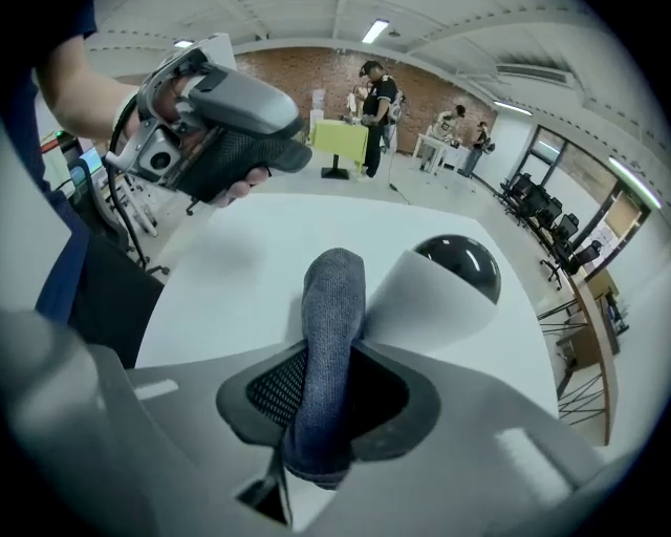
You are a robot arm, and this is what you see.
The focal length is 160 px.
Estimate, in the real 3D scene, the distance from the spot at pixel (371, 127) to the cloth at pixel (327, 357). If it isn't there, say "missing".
From the spot at pixel (371, 127) to the cloth at pixel (327, 357) it is 2.296 m.
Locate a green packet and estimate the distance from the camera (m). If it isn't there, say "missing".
missing
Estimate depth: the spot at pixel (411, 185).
The estimated depth of the spot at pixel (411, 185) from the camera is 2.302 m.
